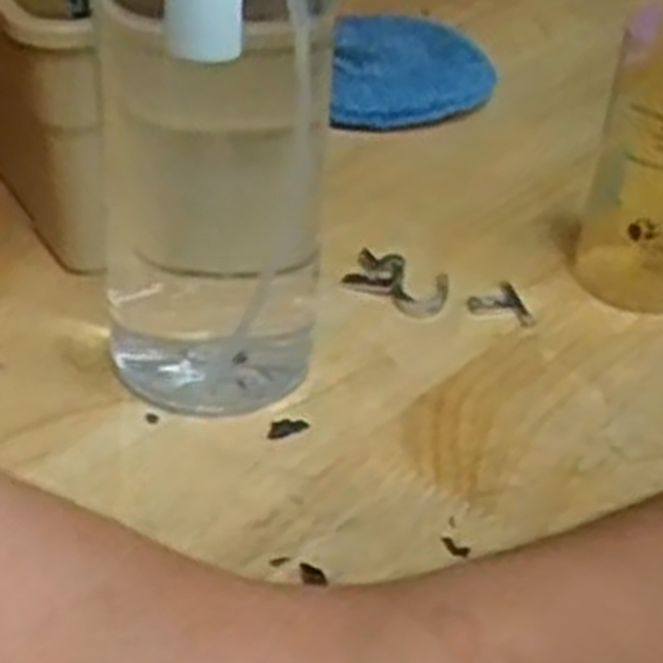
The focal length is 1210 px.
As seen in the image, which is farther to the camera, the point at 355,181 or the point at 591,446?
the point at 355,181

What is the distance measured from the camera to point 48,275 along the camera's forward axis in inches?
17.36

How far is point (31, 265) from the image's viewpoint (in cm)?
44.9

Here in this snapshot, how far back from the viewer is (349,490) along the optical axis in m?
0.356

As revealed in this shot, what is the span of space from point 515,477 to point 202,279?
0.114m

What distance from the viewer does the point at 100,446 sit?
14.44 inches

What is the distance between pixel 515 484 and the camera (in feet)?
1.195

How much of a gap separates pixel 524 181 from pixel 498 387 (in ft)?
0.503

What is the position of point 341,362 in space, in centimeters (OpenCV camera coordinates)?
(0.4, 1.1, 41.0)

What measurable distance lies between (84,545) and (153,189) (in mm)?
198

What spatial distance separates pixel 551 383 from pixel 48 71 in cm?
19.2

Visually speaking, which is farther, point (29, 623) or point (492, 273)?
point (492, 273)

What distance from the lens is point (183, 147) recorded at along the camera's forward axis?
35.9 centimetres

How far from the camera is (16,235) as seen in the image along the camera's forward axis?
46.6 centimetres

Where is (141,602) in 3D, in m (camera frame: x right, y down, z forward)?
(-0.029, 0.041, 0.181)

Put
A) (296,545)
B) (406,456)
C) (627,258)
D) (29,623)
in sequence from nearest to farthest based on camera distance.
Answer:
1. (29,623)
2. (296,545)
3. (406,456)
4. (627,258)

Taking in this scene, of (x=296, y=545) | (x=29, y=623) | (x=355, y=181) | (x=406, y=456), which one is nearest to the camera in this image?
(x=29, y=623)

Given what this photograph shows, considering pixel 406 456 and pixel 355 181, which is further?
pixel 355 181

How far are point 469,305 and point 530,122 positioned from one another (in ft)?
0.568

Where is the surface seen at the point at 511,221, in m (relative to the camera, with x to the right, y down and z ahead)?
(0.073, -0.044, 0.499)

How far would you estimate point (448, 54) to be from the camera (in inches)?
23.57

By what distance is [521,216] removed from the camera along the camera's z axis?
1.654ft

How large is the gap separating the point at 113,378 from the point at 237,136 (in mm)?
92
